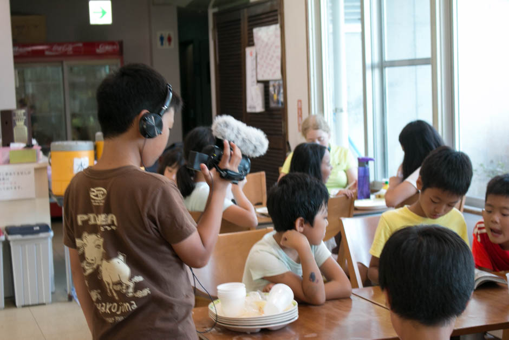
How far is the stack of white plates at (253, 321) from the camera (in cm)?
164.6
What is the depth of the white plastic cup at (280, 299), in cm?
169.2
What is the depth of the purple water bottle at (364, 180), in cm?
404.3
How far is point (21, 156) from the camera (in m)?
4.379
